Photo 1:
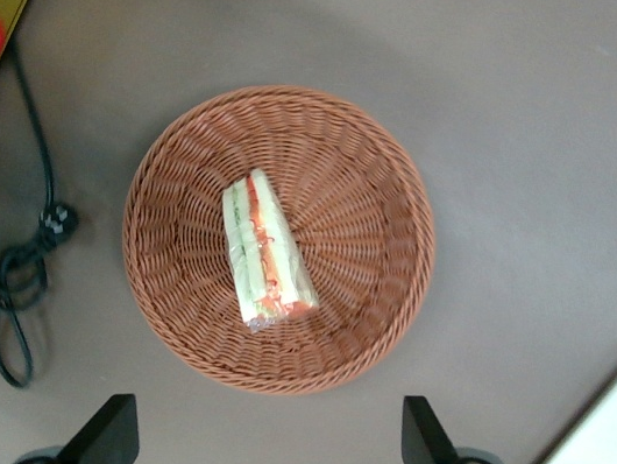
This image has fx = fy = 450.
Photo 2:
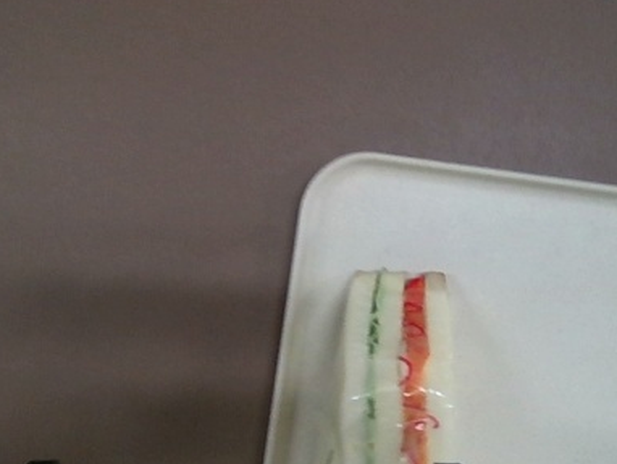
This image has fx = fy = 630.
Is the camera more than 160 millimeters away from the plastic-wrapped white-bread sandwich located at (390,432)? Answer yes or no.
yes
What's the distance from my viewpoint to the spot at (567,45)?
326 millimeters
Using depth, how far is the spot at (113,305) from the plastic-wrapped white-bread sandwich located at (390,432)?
170 millimeters
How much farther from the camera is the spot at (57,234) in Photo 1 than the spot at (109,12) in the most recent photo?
122 millimeters
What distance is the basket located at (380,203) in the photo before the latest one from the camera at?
454 millimeters
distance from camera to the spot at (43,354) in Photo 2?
347 millimeters
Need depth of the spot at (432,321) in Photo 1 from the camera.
480 millimeters
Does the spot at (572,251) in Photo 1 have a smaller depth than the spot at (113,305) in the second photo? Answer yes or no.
no
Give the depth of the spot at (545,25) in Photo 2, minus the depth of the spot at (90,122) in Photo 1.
-148 millimeters
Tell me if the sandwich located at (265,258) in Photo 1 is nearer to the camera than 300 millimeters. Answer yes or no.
no
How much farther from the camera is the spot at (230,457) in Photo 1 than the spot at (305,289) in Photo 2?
183 millimeters
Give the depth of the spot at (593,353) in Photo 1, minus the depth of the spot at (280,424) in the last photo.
142 millimeters
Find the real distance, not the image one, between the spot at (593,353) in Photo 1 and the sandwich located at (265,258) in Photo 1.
370 millimeters
